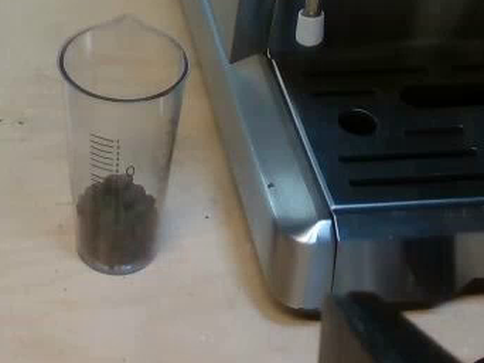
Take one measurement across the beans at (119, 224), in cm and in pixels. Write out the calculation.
Physical size ≈ 3.7 cm
Edges: (77, 224), (157, 224)
Size in the image = 157 − 77 = 80 px
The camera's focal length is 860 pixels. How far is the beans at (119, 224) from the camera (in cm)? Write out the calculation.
Depth = focal length × physical size / size in the image = 860 × 3.7 / 80 = 39.8 cm
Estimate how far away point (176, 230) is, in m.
0.433
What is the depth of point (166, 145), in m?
0.360
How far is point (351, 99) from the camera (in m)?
0.425
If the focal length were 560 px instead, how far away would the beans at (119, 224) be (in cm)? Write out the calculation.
Depth = focal length × physical size / size in the image = 560 × 3.7 / 80 = 25.9 cm
